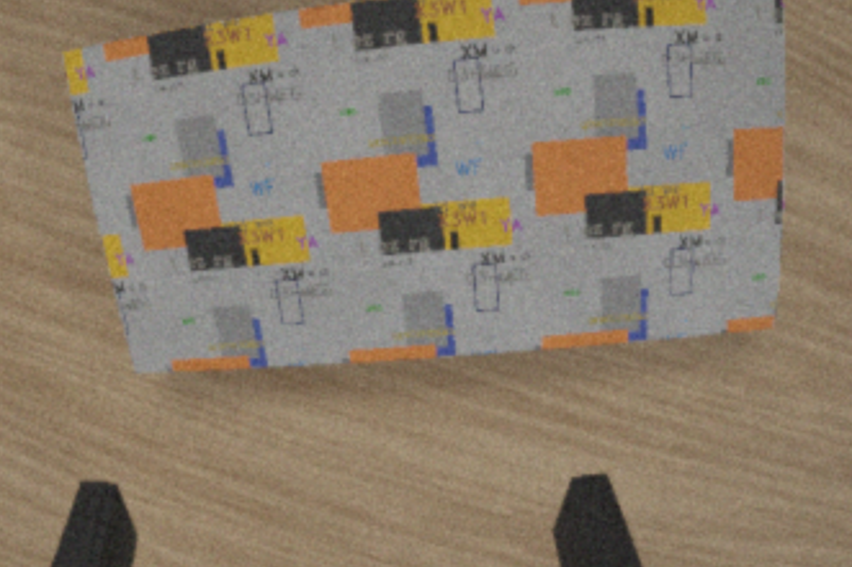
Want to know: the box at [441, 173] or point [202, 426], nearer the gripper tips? box at [441, 173]
